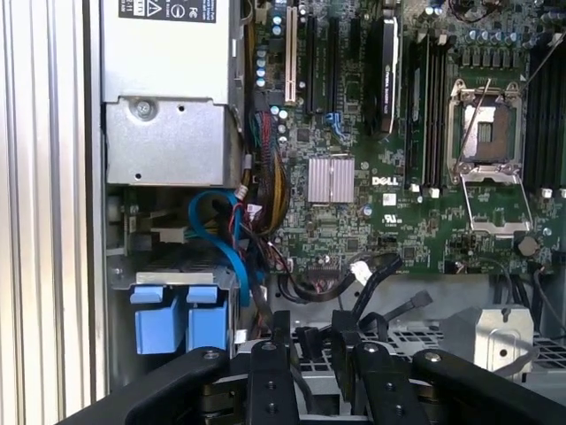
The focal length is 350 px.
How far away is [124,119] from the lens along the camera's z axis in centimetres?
18.4

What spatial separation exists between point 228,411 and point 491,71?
0.376m

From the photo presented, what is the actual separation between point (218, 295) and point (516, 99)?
340 mm

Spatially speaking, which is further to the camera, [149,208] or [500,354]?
[500,354]

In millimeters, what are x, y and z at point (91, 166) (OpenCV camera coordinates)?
(-100, -26, 181)

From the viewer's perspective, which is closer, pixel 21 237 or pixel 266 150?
pixel 266 150

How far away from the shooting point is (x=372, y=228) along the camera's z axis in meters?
0.343

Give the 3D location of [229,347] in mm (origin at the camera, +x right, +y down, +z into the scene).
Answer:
(-34, 81, 215)

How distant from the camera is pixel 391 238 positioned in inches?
13.51

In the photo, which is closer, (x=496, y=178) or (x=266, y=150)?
(x=266, y=150)

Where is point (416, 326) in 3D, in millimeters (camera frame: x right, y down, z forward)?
(140, 115, 365)

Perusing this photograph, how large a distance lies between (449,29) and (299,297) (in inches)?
11.45

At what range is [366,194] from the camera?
0.339 meters

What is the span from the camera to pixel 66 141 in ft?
1.110

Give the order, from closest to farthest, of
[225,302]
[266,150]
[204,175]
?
1. [204,175]
2. [225,302]
3. [266,150]

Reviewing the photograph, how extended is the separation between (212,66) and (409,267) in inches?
10.51

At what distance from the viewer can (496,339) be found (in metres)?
0.272

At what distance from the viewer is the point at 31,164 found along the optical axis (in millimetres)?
337

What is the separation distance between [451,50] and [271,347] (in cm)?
34.0

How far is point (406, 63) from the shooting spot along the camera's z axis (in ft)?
1.057

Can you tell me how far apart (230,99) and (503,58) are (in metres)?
0.292

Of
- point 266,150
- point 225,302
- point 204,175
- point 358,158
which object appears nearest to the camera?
point 204,175

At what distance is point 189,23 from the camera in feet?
0.596
